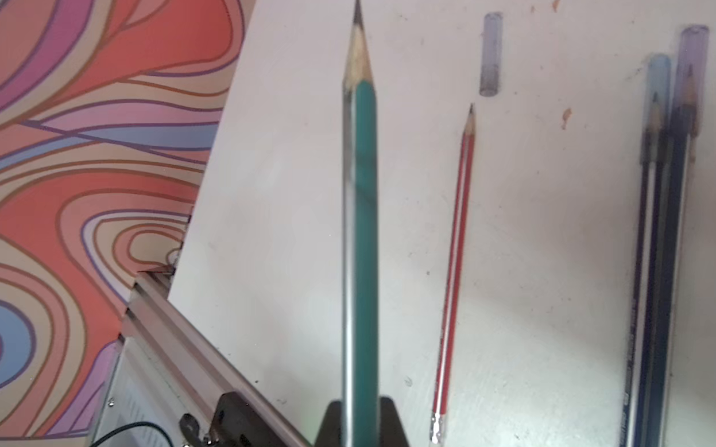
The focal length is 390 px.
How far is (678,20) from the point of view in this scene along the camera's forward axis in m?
0.18

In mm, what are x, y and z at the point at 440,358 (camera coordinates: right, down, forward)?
(47, 72, 226)

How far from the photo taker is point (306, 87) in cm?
33.1

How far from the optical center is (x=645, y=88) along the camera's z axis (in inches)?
7.13

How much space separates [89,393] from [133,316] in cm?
10.3

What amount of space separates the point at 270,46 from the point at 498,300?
0.30m

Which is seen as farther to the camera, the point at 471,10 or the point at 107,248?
the point at 107,248

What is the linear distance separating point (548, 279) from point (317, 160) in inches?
7.44

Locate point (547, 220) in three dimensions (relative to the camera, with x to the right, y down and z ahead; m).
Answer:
(0.100, -0.002, 0.201)

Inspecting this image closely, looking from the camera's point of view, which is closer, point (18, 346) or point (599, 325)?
point (599, 325)

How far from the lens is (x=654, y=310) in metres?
0.17

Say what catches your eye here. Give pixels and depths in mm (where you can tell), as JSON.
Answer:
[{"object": "red-and-white pencil", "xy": [456, 274], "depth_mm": 227}, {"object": "green pencil", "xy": [364, 214]}, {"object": "loose cap", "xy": [491, 53], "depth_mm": 228}, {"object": "patterned wall", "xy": [11, 155], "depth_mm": 354}]

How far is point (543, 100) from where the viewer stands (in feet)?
0.69

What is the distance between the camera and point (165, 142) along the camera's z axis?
44.4 centimetres

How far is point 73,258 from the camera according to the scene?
41.4cm

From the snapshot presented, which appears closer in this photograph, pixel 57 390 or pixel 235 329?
pixel 235 329

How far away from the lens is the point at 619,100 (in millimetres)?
187

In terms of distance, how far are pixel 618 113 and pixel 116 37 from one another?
1.442 feet
